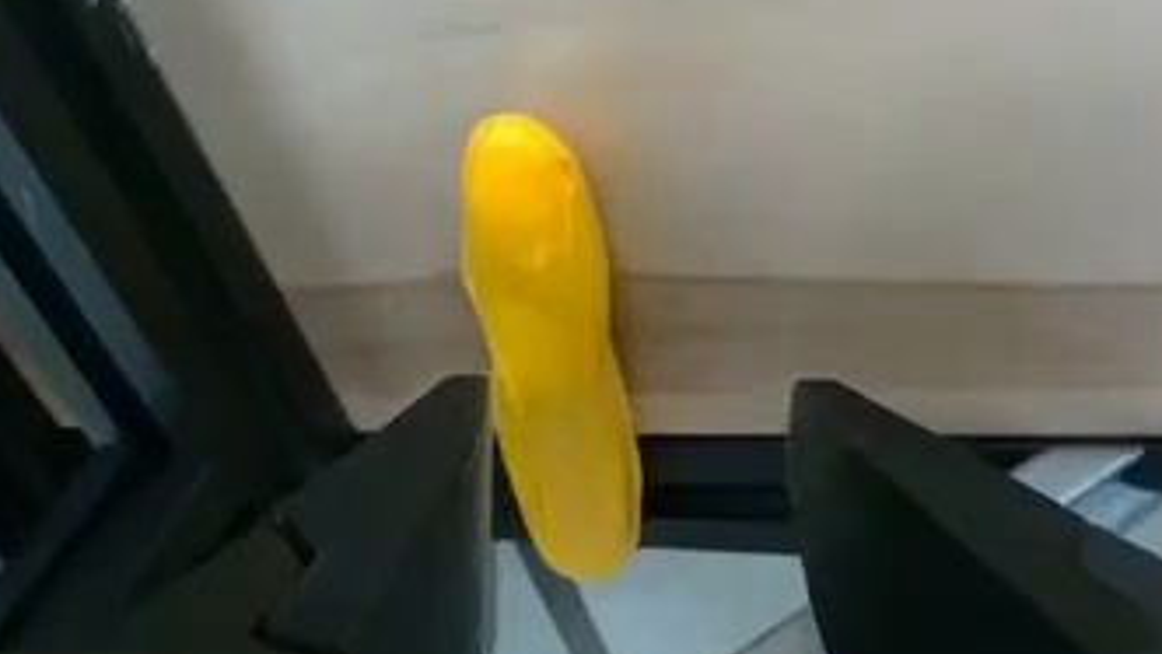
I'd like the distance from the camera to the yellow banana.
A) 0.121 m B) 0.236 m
A)
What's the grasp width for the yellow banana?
0.014 m
